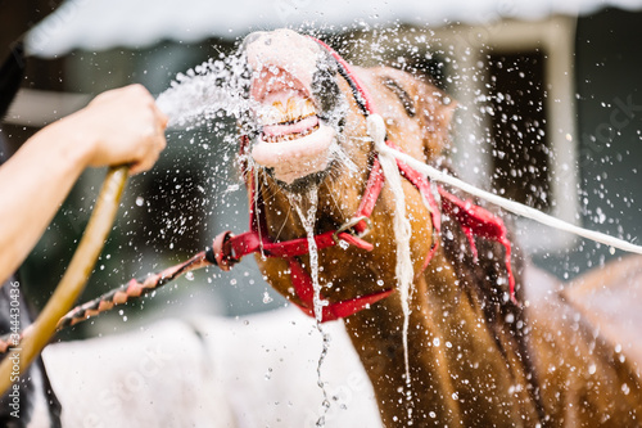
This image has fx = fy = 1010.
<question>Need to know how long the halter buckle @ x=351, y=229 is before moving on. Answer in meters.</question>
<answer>Roughly 0.05 m at its longest.</answer>
